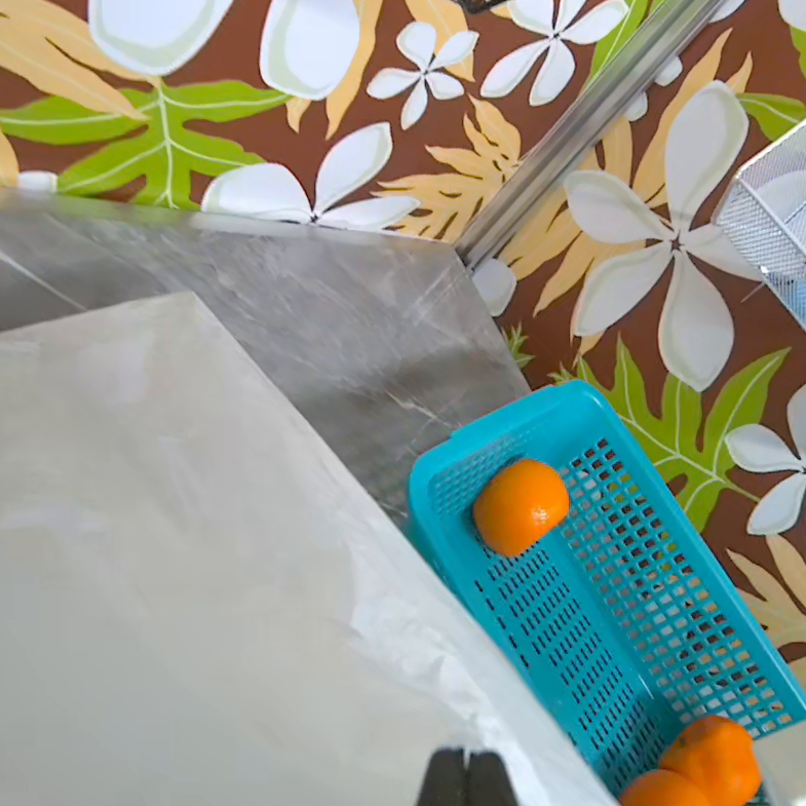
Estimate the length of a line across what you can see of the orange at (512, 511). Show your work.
Real size: about 7.3 cm
Edges: (481, 538), (557, 474)
Apparent size = sqrt((557 - 481)^2 + (538 - 474)^2) = 99 px
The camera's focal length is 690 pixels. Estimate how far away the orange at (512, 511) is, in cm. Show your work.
Depth = focal length * real size / apparent size = 690 * 7.3 / 99 = 50.9 cm
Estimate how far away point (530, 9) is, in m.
0.568
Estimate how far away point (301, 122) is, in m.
0.550
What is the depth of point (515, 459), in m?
0.538
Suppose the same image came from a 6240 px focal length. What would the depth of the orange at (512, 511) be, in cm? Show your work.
Depth = focal length * real size / apparent size = 6240 * 7.3 / 99 = 460.1 cm
